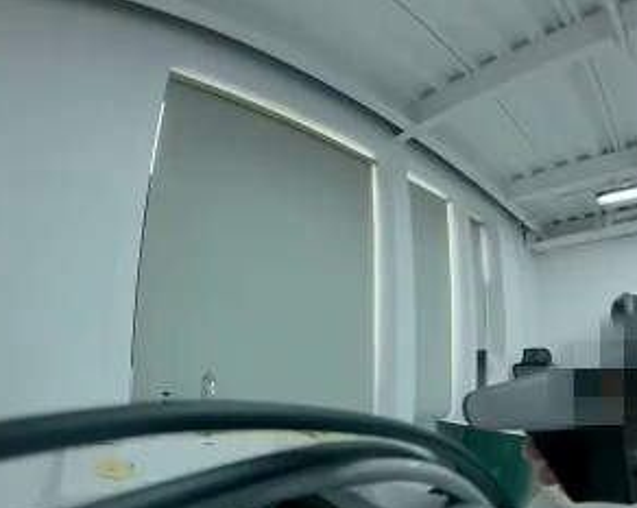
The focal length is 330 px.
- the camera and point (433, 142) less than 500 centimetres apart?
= Yes.
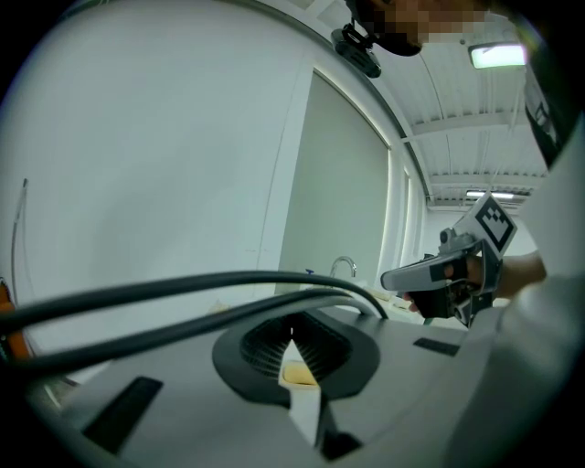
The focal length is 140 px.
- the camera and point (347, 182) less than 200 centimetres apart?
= Yes.
